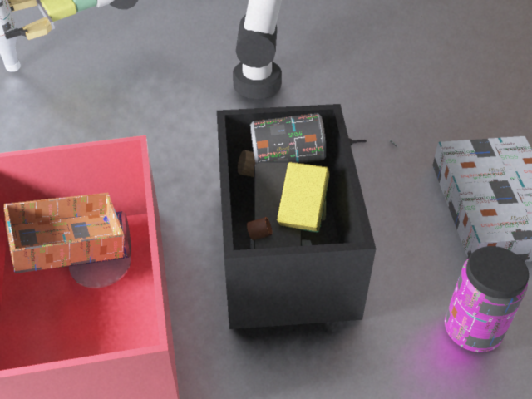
Length of the straight line joining the sponge near (303, 197) and the cap near (259, 229) in inches? Leave out the unit.
Answer:
3.1
Let me know the depth of the box near (489, 192). In inches, please. Leave out the unit.
Answer:
43.9
need distance the box near (489, 192) to the point at (78, 204)
In inches, please. Leave out the unit.
Answer:
25.8
I'd like the distance from the camera to the sponge near (303, 197). In inches, please. Leave out the unit.
Answer:
38.6
Determine whether the can near (289, 139) is positioned at a distance of less than 80 inches from the camera. Answer yes or no.
Answer:
yes
How far away does the cap near (259, 229) sit from the point where this was shot in inches? Leave out the unit.
Answer:
38.5
Please tell me the depth of the point at (317, 52) as seen from the camera. In inches, please. Leave out the unit.
Answer:
58.3
